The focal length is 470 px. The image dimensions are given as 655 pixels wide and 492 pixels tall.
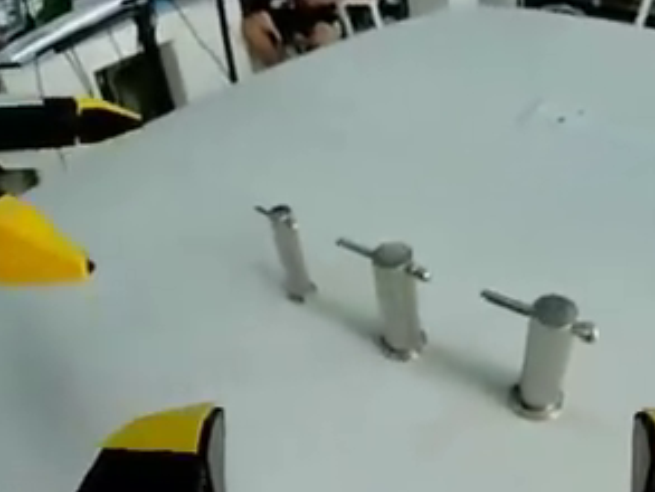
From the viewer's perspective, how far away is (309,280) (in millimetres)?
291

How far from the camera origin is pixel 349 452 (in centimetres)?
20.6

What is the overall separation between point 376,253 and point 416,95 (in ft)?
1.253

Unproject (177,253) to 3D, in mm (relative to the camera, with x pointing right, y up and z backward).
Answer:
(-117, -7, -357)

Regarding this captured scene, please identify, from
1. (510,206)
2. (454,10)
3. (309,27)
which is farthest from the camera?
(309,27)

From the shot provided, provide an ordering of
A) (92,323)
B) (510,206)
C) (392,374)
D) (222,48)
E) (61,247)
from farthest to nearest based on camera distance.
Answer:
(222,48) > (510,206) > (92,323) > (392,374) > (61,247)

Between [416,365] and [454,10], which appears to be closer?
[416,365]

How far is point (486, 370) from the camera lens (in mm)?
227

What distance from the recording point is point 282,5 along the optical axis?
7.269ft

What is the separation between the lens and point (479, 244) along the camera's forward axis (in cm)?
30.6

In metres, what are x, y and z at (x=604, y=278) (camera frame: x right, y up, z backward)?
(0.169, -0.023, -0.257)

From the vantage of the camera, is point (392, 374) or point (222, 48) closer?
point (392, 374)

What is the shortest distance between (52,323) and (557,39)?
2.712 feet

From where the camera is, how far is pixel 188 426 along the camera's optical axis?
98 millimetres

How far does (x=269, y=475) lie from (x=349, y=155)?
1.015 feet

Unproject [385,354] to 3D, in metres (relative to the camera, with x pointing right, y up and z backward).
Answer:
(0.030, -0.058, -0.248)

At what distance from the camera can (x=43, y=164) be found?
1.735 m

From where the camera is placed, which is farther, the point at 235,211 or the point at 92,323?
the point at 235,211

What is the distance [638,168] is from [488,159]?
137mm

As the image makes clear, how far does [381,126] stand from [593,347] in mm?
329

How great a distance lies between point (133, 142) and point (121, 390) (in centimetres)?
40.8

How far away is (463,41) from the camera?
2.388 feet

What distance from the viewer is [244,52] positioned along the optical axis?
216.5 centimetres
